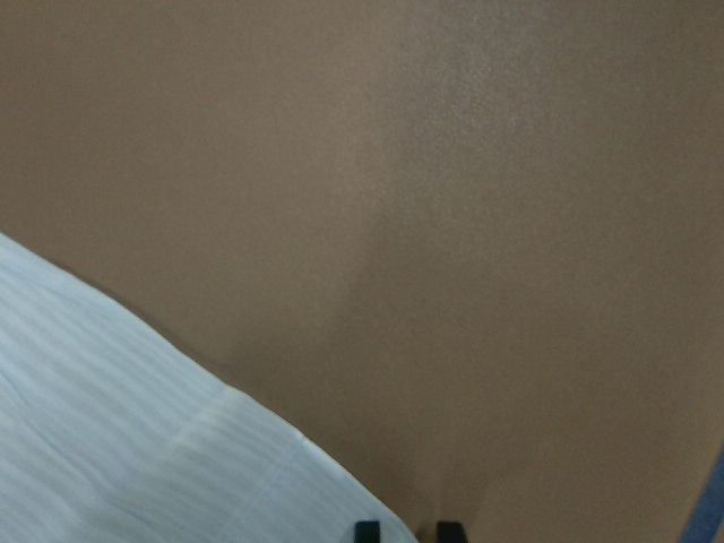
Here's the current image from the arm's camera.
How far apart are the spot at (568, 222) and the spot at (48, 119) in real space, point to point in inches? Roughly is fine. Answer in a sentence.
It's about 6 inches.
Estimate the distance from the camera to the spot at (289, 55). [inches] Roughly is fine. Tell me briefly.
Roughly 6 inches from the viewpoint.
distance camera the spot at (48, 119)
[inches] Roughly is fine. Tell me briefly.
Roughly 6 inches from the viewpoint.
